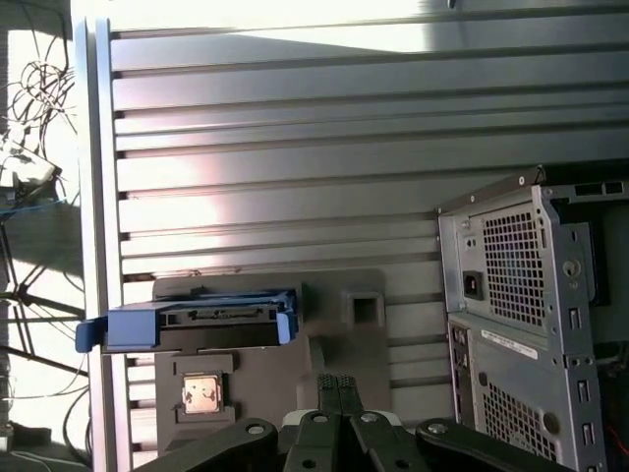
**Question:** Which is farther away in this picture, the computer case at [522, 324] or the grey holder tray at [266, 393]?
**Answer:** The grey holder tray

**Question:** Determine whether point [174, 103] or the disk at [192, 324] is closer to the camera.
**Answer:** The disk at [192, 324]

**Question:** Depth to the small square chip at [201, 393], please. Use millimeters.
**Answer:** Approx. 347 millimeters

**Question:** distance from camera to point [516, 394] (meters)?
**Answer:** Approx. 0.252 meters

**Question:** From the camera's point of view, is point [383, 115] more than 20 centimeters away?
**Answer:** Yes

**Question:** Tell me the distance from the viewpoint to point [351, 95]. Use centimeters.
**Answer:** Approx. 38.3 centimeters

